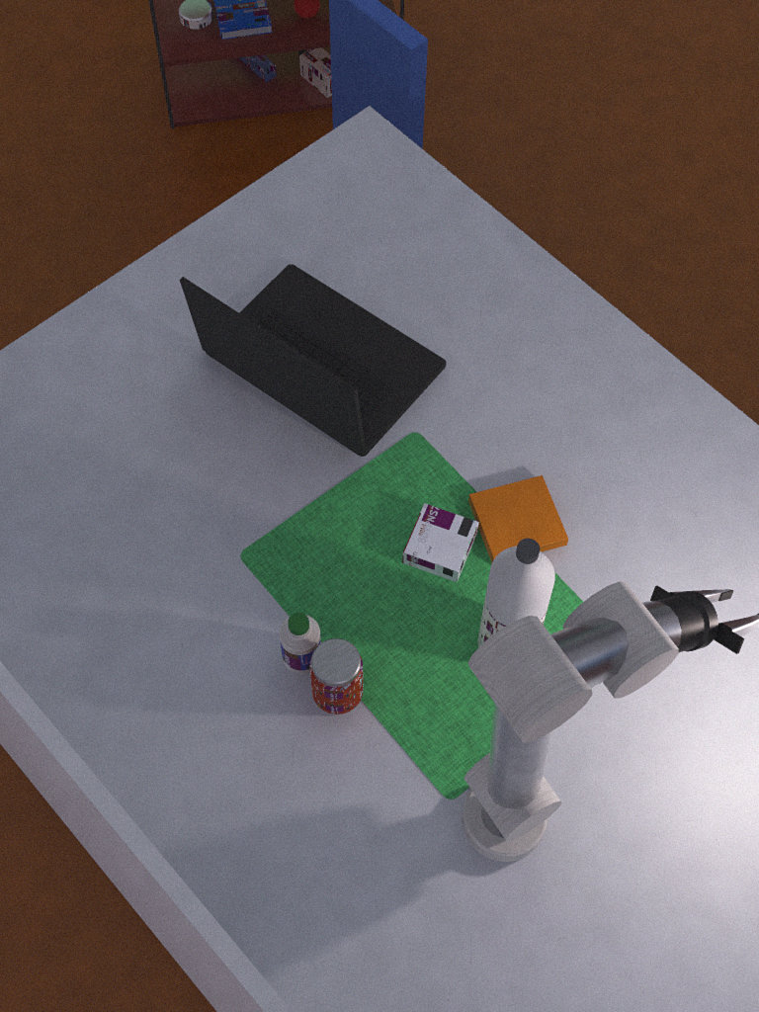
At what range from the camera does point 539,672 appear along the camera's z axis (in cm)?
138.8

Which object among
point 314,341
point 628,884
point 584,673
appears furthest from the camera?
point 314,341

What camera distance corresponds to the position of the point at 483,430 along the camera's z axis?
2.250 meters

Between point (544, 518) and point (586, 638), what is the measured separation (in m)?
0.689

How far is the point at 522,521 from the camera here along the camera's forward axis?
214.1 cm

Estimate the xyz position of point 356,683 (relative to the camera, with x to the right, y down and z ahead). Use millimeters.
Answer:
(-32, 248, 1934)

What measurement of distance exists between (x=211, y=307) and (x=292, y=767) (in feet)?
2.320

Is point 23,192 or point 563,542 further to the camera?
point 23,192

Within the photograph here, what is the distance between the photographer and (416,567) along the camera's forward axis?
2.125 m

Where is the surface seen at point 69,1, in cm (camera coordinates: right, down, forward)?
(-88.1, -143.5, 393.2)

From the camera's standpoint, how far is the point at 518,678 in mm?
1391

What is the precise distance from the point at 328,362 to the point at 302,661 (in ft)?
1.810

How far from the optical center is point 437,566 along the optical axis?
2095 mm

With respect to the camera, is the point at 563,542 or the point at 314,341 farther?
the point at 314,341

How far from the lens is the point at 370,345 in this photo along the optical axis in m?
2.315

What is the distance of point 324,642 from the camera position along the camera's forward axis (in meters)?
1.937

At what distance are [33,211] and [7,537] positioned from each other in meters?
1.655
